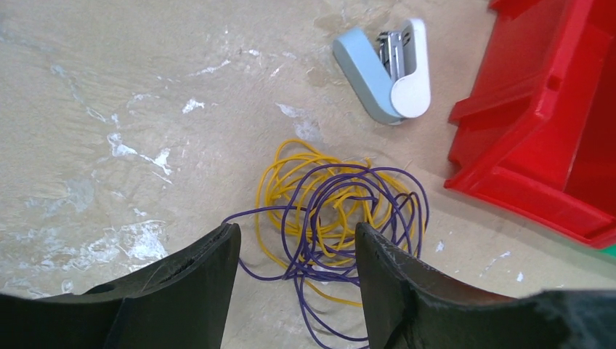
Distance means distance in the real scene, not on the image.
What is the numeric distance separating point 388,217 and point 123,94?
7.31 inches

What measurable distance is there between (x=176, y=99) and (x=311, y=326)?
169mm

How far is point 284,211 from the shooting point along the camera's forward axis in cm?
20.2

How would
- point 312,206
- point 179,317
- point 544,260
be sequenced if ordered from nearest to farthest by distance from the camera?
point 179,317 < point 312,206 < point 544,260

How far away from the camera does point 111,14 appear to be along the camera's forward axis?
0.606ft

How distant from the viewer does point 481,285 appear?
227mm

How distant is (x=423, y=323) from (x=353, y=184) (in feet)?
0.416

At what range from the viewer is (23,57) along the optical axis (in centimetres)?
17.7

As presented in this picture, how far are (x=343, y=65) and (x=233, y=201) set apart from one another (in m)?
0.113

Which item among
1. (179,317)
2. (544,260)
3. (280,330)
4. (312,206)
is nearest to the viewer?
(179,317)

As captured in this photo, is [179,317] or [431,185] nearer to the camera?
[179,317]

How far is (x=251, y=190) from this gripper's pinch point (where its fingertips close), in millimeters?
62

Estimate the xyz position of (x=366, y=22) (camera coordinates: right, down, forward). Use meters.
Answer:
(0.037, -0.106, 0.213)

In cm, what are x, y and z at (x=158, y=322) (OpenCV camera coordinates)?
(-3.4, 3.2, 6.9)

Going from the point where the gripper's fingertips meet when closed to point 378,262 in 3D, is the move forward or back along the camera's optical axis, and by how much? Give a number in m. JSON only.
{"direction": "back", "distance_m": 0.051}

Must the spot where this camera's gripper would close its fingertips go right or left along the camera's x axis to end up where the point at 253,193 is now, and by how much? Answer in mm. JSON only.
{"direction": "left", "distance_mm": 30}

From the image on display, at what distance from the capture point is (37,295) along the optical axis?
0.582ft

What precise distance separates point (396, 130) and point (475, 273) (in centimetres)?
12.0

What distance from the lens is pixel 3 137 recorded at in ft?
0.574

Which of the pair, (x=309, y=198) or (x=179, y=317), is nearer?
(x=179, y=317)

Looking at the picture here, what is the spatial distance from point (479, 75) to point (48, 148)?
28.4 centimetres

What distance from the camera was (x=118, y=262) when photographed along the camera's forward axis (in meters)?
0.185

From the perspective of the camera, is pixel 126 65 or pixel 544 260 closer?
pixel 126 65

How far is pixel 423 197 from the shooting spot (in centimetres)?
21.8

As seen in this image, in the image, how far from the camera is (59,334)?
4.6 centimetres

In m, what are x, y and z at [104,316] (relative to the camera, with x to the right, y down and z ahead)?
(-0.034, 0.023, 0.051)

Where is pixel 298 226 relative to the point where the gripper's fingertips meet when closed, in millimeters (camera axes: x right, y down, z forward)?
(-1, 6, 53)
